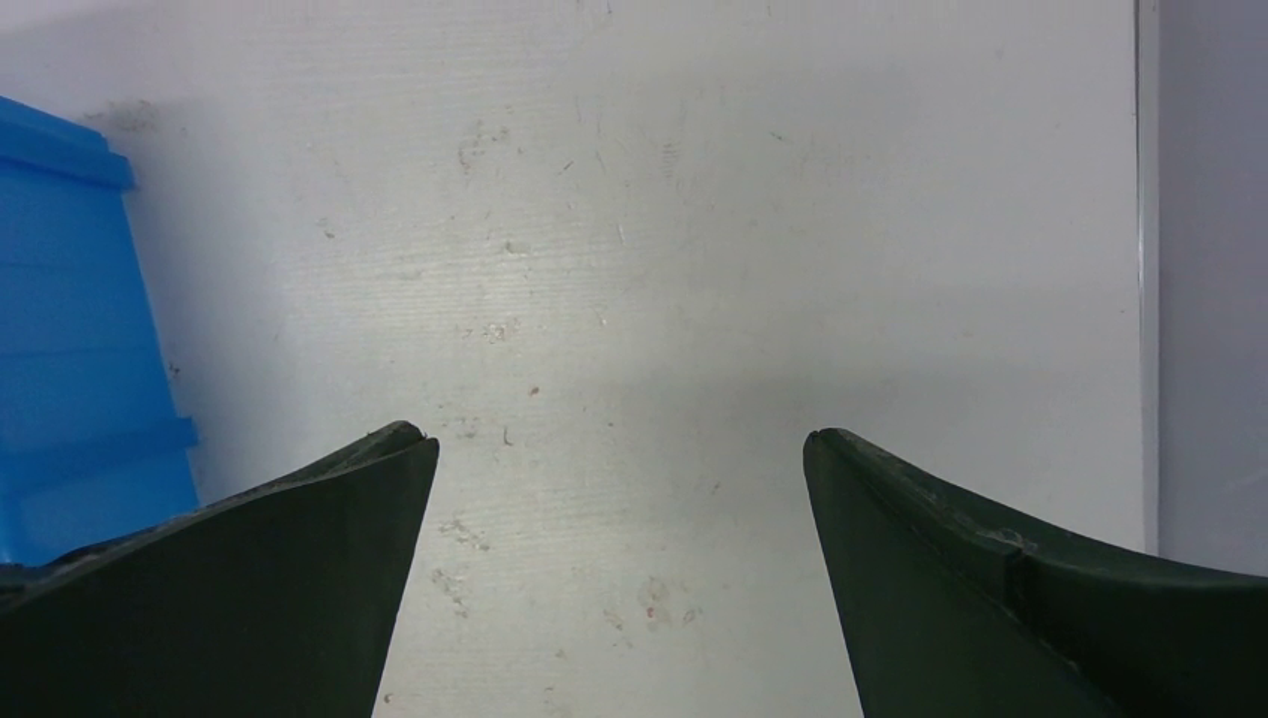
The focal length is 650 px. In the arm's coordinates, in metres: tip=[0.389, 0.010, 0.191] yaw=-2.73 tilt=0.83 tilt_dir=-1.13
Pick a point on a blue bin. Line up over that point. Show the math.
Blue bin: at (94, 433)
Spot straight below the gripper: (631, 377)
Offset right in the image ≈ -0.237 m
Offset up in the image ≈ -0.022 m
Image right, in the arm's axes = (cos(yaw), sin(yaw)) = (cos(-2.73), sin(-2.73)) = (-0.916, -0.400)
Image up, in the arm's axes = (-sin(yaw), cos(yaw)) = (0.400, -0.916)
Move = offset right × image right + offset up × image up = -0.237 × (-0.916, -0.400) + (-0.022) × (0.400, -0.916) = (0.208, 0.115) m
New position = tip + move = (0.389, 0.010) + (0.208, 0.115) = (0.597, 0.125) m
Distance to move = √(0.208² + 0.115²) = 0.238 m
Lined up before the move (within 0.02 m)? 0.238 ≥ 0.02, so no
